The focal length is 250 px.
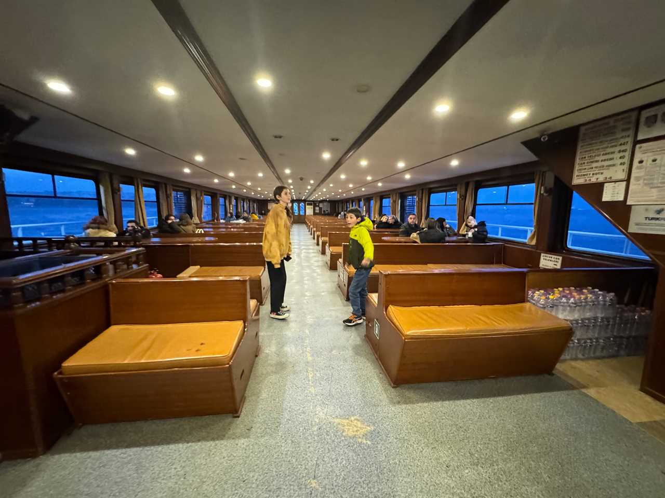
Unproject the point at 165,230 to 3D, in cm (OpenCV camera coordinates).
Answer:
(-375, -43, 560)

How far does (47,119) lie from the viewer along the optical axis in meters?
3.08

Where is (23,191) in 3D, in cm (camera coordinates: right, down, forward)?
(-558, -105, 450)

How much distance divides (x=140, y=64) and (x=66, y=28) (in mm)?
438

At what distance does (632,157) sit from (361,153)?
3502mm

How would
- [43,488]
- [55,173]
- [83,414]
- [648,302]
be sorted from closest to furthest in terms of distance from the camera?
[43,488]
[83,414]
[648,302]
[55,173]

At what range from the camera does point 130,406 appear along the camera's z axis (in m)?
1.62

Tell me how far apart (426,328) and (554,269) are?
6.67 ft

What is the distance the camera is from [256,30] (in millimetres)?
1600

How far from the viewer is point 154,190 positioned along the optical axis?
885 cm

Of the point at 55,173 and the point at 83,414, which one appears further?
the point at 55,173

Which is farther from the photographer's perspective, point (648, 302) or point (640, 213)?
point (648, 302)

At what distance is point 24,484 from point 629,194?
4774 mm

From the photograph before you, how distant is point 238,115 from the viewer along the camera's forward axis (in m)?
3.01

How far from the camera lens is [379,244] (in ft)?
14.3

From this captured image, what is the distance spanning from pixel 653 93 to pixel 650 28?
1124mm

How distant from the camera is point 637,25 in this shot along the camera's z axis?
1.37 m

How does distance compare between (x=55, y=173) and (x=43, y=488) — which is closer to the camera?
(x=43, y=488)

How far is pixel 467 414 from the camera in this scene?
1.79 m

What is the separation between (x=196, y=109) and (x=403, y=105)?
2.28 m

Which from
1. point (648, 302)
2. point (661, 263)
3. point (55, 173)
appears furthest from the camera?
point (55, 173)

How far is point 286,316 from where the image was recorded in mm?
3293

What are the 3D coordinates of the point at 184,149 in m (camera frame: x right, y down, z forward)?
(-2.77, -1.88, 4.68)
